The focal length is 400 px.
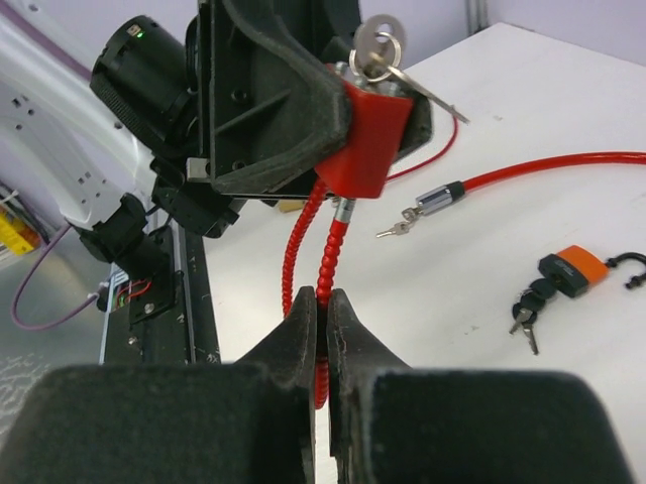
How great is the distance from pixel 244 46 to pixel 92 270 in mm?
665

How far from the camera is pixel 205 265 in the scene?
0.595 metres

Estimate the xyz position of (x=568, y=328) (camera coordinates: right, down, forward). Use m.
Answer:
(0.220, 0.074, 0.356)

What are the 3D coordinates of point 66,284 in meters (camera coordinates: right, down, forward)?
(-0.454, 0.067, 0.682)

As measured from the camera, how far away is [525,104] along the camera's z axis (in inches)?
23.28

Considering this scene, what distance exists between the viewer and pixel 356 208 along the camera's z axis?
0.562 meters

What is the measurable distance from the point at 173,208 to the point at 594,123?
1.758ft

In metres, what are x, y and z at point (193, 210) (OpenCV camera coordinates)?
(-0.098, -0.027, 0.290)

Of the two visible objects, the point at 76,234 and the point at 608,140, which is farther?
the point at 76,234

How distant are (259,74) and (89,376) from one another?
13.1cm

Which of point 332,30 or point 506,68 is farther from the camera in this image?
point 506,68

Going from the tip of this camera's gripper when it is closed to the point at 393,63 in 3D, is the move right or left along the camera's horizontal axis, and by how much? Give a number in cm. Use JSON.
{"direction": "right", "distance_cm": 1.8}

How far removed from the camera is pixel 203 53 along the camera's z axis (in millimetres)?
163

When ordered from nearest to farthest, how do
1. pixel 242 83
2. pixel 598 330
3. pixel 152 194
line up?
pixel 242 83 → pixel 152 194 → pixel 598 330

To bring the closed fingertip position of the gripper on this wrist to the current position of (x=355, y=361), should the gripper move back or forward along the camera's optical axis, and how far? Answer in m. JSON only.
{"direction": "back", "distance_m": 0.071}

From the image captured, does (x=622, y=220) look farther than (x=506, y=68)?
No

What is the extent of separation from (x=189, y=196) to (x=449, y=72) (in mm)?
626

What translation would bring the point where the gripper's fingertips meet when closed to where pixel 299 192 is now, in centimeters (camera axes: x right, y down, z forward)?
(-1.1, -4.2, 1.9)

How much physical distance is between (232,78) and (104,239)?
44.3cm

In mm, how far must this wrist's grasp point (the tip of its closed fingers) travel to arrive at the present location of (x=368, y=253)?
353

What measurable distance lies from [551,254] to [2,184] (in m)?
0.923

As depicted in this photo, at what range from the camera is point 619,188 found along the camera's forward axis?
1.437ft

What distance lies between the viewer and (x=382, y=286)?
45.6cm

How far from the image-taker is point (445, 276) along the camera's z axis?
17.21 inches

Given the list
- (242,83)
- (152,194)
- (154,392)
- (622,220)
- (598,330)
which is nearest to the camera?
(154,392)

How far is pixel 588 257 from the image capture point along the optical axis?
37.2 centimetres

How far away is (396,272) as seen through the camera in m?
0.463
